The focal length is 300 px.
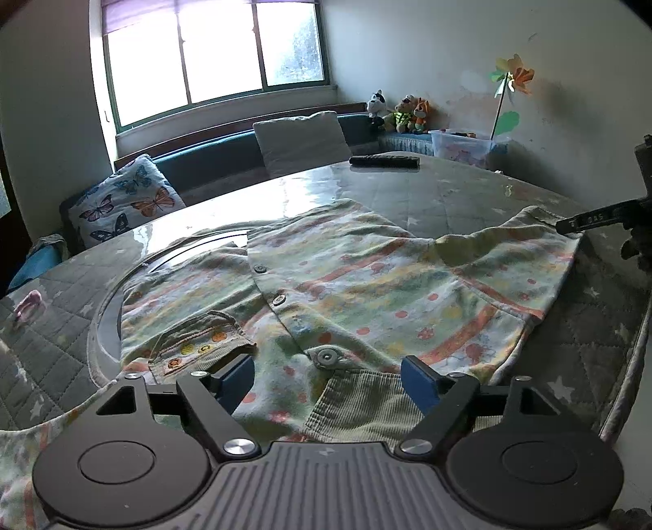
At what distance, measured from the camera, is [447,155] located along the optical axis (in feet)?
5.039

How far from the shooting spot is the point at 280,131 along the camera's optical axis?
1746 millimetres

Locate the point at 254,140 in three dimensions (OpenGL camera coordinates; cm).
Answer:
(-48.0, 94.5, -176.7)

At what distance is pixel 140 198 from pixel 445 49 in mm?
2039

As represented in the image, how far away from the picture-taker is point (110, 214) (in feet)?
4.133

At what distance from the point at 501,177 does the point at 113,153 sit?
2.268 metres

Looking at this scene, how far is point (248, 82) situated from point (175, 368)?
2.869 meters

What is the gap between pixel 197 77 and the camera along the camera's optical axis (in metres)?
2.004

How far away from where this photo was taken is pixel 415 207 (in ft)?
1.370

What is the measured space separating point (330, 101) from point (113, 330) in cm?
297.4

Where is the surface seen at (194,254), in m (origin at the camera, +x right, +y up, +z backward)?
(-0.184, 0.043, -0.384)

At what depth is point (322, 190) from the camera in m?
0.533

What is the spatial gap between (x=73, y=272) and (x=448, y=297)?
589 millimetres

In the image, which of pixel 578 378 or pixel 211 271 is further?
pixel 211 271

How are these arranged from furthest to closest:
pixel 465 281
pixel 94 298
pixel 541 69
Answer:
pixel 541 69
pixel 94 298
pixel 465 281

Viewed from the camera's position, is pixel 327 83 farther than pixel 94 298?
Yes

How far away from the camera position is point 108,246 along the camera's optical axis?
0.477 m

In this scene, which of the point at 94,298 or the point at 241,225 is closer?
the point at 94,298

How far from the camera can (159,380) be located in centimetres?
18.8

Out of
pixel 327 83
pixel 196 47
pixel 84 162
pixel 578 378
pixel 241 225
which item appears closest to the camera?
pixel 578 378

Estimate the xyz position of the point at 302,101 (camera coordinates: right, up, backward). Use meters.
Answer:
(-0.250, 1.723, -2.460)

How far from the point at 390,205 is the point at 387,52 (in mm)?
2177

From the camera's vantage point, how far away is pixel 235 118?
7.365 ft
